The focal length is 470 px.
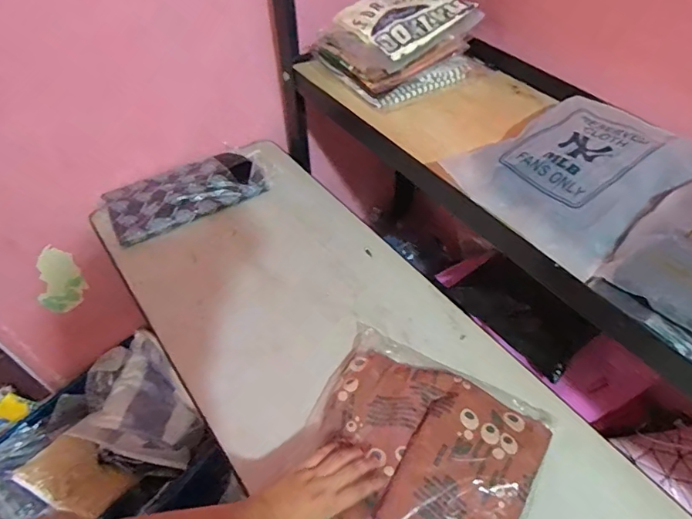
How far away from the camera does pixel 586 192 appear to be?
2.193 feet

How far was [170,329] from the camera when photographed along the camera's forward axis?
84.8cm

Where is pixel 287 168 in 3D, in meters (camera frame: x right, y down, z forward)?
(-0.126, -0.196, 1.023)

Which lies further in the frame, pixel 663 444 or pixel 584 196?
pixel 663 444

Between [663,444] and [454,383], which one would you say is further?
[663,444]

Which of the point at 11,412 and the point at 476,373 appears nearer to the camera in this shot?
the point at 476,373

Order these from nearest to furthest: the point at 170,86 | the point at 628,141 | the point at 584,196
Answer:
the point at 584,196
the point at 628,141
the point at 170,86

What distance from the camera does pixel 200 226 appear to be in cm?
97.1

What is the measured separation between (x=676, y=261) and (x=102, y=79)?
3.163 feet

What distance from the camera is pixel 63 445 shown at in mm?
1075

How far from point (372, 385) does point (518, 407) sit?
8.50 inches

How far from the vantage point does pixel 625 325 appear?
1018 millimetres

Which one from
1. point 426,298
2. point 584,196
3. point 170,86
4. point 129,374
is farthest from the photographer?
point 129,374

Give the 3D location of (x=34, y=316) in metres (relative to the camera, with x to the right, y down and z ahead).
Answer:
(-0.700, 0.128, 1.077)

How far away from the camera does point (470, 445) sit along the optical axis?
648 millimetres

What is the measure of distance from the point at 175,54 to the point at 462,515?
931mm

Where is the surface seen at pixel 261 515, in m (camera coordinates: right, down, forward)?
(-0.096, 0.290, 0.539)

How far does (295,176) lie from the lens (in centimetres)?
101.4

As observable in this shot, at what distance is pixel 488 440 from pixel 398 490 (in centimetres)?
14.3

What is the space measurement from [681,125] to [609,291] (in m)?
0.499

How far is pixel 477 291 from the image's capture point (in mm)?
1042

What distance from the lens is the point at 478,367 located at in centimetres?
75.4

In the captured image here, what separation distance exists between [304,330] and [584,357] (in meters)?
0.665
